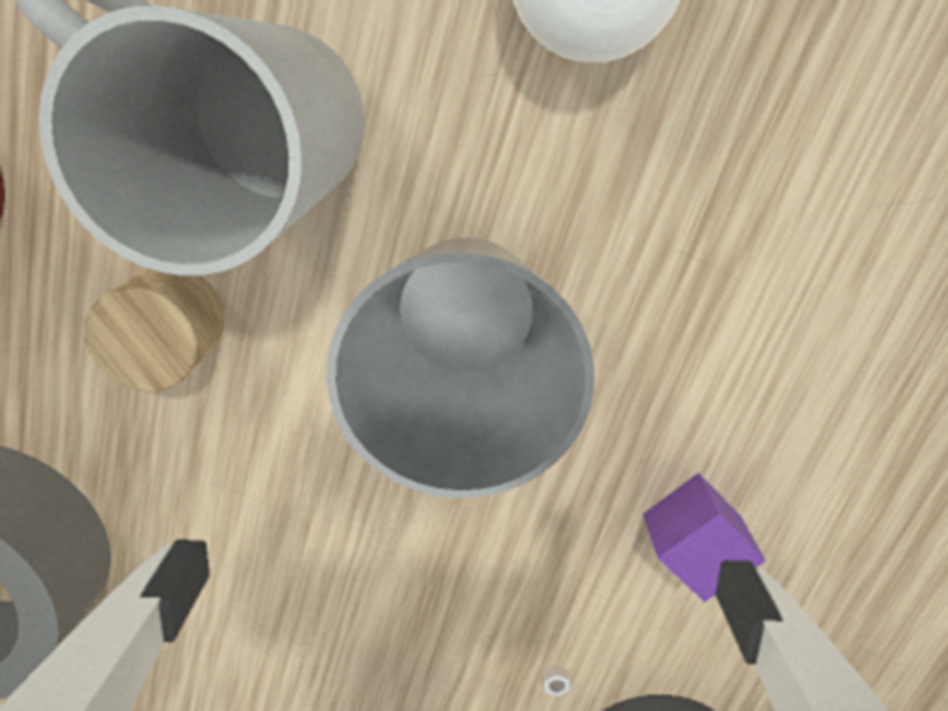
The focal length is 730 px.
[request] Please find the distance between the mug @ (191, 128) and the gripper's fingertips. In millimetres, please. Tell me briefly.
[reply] Looks like 200 millimeters.
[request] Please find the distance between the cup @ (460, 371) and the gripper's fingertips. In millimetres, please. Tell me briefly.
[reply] Looks like 164 millimeters.
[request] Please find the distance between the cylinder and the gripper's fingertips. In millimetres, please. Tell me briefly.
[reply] Looks like 179 millimeters.
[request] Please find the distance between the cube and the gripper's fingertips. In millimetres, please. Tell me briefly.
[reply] Looks like 186 millimeters.
